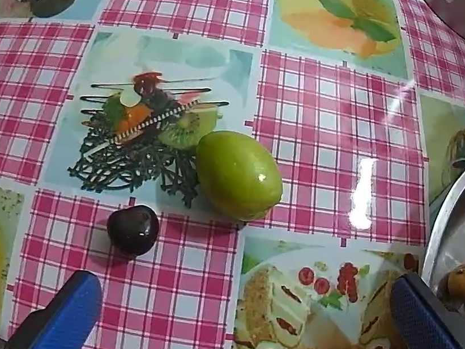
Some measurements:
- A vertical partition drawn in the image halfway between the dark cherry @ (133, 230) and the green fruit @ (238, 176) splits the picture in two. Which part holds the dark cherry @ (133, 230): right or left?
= left
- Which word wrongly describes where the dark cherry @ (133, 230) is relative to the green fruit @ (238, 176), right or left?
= right
